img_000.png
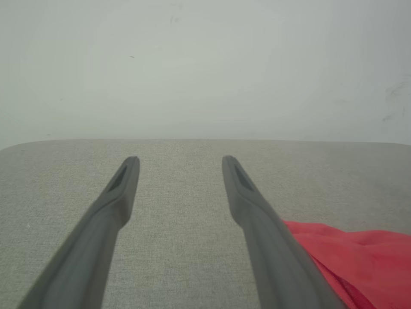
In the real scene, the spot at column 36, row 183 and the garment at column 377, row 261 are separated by 45 cm, point to point.
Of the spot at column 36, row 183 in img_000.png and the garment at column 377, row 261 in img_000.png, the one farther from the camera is the spot at column 36, row 183 in img_000.png.
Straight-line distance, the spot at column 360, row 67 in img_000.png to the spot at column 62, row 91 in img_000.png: 87 cm.
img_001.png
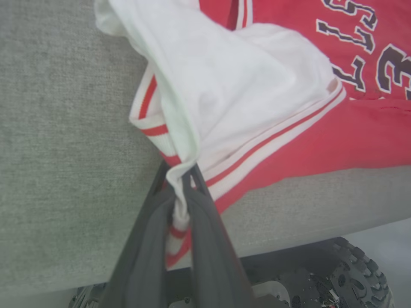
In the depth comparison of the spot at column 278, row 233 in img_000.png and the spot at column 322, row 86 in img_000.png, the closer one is the spot at column 278, row 233 in img_000.png.
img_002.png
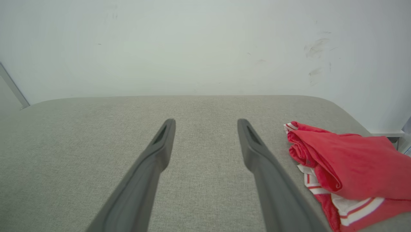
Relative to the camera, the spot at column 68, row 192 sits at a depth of 24 cm.
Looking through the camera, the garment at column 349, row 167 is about 22 cm away.
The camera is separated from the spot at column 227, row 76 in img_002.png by 64 cm.
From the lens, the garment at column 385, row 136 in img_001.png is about 19 cm away.
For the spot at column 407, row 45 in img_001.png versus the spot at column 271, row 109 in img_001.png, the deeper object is the spot at column 407, row 45 in img_001.png.
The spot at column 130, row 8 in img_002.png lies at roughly 55 cm from the camera.
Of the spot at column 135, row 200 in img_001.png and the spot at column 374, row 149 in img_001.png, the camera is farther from the spot at column 374, row 149 in img_001.png.
